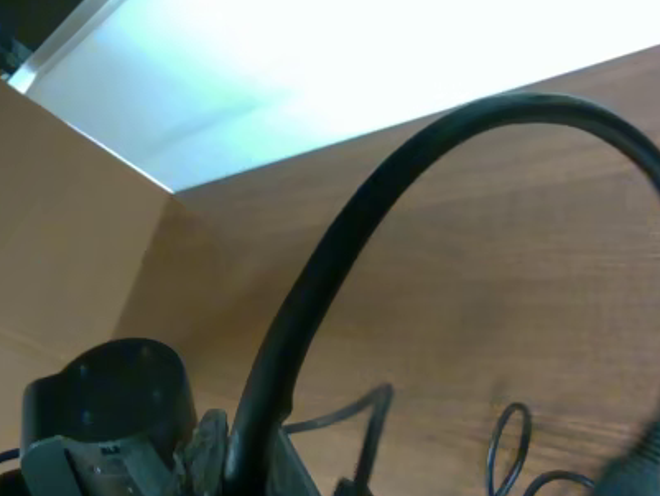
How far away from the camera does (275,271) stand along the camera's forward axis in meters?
0.793

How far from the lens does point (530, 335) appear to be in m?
0.517

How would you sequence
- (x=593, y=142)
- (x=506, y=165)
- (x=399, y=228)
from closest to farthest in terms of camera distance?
(x=593, y=142)
(x=506, y=165)
(x=399, y=228)

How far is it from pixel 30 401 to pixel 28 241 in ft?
2.696

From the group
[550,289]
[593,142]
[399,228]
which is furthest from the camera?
[399,228]

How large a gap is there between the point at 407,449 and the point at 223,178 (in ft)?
2.173

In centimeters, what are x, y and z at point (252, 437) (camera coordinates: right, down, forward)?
(-1.1, 2.8, 7.8)

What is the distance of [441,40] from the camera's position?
636 millimetres

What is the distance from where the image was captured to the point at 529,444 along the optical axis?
1.552ft

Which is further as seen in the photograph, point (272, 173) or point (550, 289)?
point (272, 173)

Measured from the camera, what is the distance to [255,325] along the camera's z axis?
760 millimetres

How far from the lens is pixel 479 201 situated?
2.048ft

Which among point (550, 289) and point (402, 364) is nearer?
point (550, 289)

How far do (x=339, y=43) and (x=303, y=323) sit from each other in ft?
2.117

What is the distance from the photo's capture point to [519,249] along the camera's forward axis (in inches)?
22.28

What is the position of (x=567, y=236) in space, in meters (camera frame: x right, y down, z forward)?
(0.220, -0.011, 0.543)

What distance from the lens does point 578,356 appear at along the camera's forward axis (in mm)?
485

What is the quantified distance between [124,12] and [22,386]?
0.645m

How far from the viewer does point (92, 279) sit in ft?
3.244

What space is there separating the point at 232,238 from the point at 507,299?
497 millimetres

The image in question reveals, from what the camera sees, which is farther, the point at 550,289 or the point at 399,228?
the point at 399,228

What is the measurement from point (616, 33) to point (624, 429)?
0.387 m

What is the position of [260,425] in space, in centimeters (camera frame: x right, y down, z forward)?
(-1.0, 2.6, 7.9)
